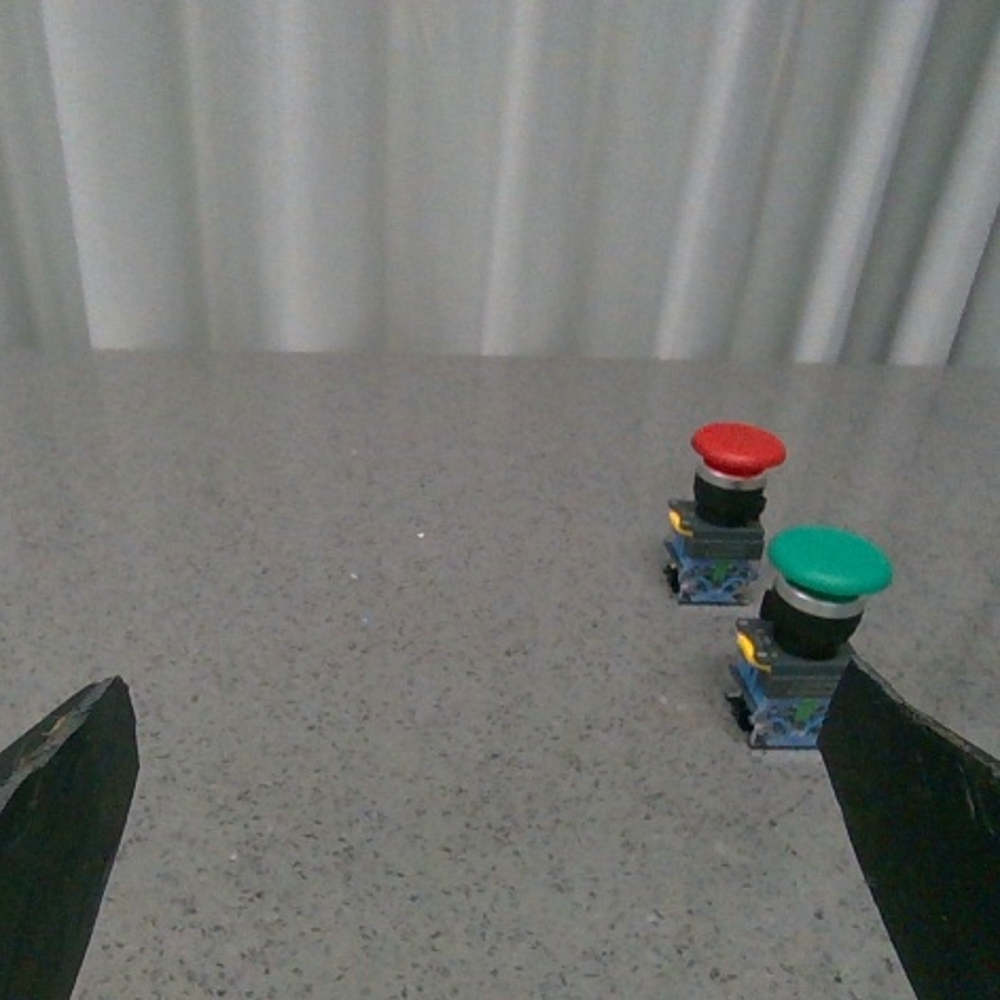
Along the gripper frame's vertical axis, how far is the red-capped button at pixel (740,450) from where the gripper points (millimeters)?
Down 80 millimeters
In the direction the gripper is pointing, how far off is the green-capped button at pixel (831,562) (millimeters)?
151 millimeters
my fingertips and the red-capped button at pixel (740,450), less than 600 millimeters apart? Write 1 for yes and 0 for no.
1
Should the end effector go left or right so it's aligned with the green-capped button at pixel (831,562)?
Right
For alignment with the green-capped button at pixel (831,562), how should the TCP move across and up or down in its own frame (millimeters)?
Right 134 millimeters / down 78 millimeters
